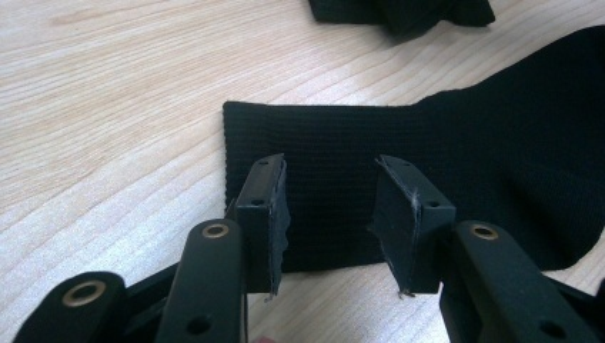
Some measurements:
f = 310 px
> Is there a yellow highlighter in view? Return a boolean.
False
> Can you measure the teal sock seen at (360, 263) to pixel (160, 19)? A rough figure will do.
I can't find the teal sock in this picture.
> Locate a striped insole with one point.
The camera can't see the striped insole from here.
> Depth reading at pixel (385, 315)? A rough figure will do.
Its depth is about 11 cm.
